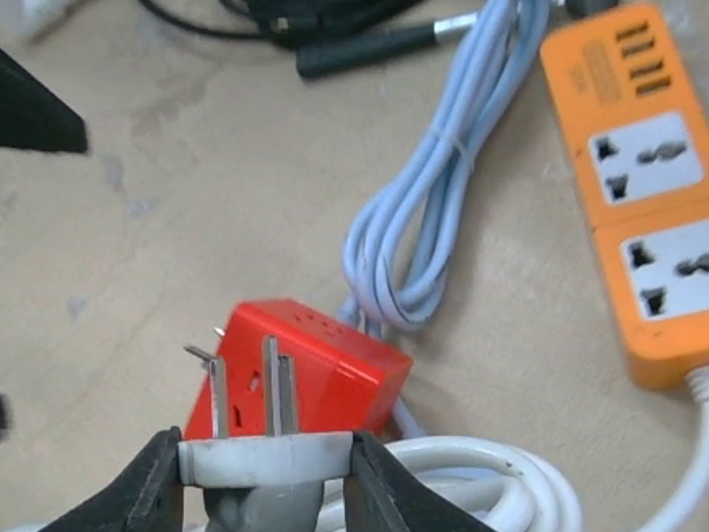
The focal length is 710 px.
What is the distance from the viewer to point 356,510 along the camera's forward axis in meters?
0.116

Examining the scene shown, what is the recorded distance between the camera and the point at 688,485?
24.5 cm

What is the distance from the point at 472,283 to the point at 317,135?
13.0 cm

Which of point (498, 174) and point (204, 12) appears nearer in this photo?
point (498, 174)

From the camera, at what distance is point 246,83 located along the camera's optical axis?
0.435 meters

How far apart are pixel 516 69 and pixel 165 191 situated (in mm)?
207

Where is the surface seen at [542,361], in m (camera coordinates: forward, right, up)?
(0.294, 0.075, -0.039)

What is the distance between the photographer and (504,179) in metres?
0.339

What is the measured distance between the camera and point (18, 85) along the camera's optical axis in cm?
18.9

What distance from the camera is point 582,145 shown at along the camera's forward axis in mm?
296

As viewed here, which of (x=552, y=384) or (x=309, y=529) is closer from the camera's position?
(x=309, y=529)

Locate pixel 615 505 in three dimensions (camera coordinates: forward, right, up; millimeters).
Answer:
(260, 94, -87)

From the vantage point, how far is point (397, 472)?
0.363 ft

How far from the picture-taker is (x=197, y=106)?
443 millimetres

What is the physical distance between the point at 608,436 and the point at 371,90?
21.9cm

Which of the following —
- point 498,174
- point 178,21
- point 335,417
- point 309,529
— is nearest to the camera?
point 309,529

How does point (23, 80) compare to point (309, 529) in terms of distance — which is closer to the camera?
point (309, 529)

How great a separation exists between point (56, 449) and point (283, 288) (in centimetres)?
15.2

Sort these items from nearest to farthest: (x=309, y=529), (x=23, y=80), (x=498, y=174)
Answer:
(x=309, y=529)
(x=23, y=80)
(x=498, y=174)

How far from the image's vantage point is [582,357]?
289 millimetres

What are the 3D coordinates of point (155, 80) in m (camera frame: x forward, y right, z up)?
(0.470, -0.134, 0.124)

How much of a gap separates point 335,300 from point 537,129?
123 mm

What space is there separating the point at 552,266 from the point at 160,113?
0.890 feet
